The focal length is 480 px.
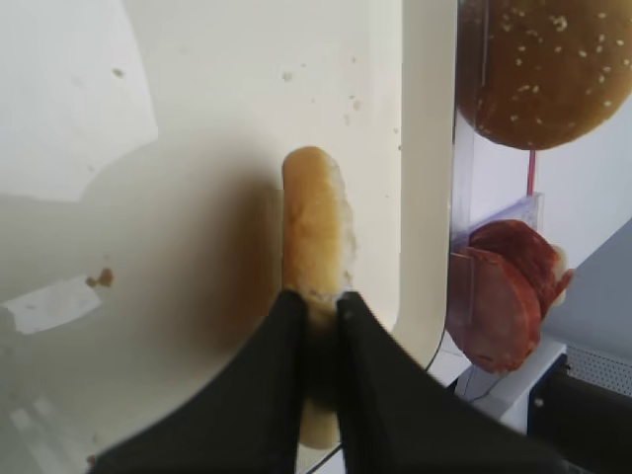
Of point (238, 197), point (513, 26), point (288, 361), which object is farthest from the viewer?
point (513, 26)

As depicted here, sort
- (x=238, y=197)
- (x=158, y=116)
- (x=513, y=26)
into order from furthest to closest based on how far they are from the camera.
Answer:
(x=513, y=26) → (x=238, y=197) → (x=158, y=116)

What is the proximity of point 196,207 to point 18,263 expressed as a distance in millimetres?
53

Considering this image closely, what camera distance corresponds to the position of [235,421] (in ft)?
0.21

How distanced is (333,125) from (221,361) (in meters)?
0.10

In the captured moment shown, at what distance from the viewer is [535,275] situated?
0.27 meters

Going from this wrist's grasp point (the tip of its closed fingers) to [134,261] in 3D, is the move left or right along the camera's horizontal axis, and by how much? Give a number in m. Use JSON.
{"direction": "left", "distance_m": 0.057}

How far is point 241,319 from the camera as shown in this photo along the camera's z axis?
0.18 meters

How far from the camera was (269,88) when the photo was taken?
17.6 cm

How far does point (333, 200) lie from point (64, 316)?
0.268 feet

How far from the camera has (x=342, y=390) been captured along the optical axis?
3.96 inches

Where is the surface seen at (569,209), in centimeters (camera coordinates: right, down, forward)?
(24.7, -0.4, 47.7)

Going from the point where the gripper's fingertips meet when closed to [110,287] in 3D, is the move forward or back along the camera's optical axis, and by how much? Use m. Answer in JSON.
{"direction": "forward", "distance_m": 0.023}

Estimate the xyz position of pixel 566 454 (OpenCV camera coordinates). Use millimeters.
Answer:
(196, 190, 384)

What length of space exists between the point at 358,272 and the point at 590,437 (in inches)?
10.72

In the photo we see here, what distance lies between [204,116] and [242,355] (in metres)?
0.10

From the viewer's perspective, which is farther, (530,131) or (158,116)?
(530,131)

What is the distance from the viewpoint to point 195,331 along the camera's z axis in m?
0.17

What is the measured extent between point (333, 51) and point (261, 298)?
104 millimetres

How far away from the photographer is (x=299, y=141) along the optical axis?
19.1 cm

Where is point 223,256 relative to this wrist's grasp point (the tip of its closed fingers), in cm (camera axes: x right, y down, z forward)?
(-3.4, -1.3, 5.2)

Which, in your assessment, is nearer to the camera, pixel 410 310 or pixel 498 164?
pixel 410 310

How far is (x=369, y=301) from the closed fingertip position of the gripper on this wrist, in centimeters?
13.1

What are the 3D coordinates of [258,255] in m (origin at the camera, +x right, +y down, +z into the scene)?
(-0.023, 0.016, 0.185)

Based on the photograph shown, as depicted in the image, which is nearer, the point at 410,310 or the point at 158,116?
the point at 158,116

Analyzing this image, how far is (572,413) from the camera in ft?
1.28

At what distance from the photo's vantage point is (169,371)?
0.16 metres
